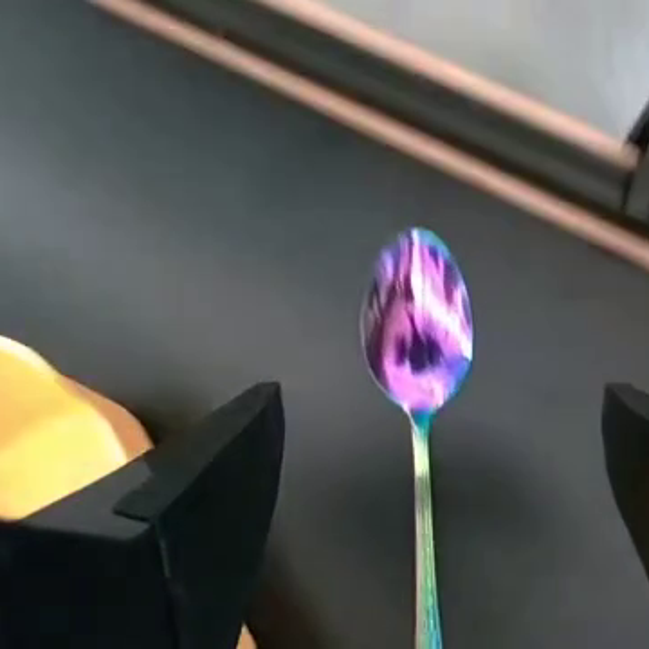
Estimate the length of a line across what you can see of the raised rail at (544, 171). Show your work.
Physical size ≈ 3.9 cm
Edge pixels: (527, 210), (570, 119)
Size in the image = √((570 − 527)² + (210 − 119)²) = 101 px
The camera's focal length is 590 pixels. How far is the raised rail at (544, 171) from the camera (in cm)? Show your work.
Depth = focal length × physical size / size in the image = 590 × 3.9 / 101 = 22.8 cm
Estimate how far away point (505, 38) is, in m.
0.259
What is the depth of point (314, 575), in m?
0.217
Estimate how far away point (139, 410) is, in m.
0.234
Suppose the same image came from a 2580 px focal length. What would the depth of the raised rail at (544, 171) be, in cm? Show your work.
Depth = focal length × physical size / size in the image = 2580 × 3.9 / 101 = 99.6 cm
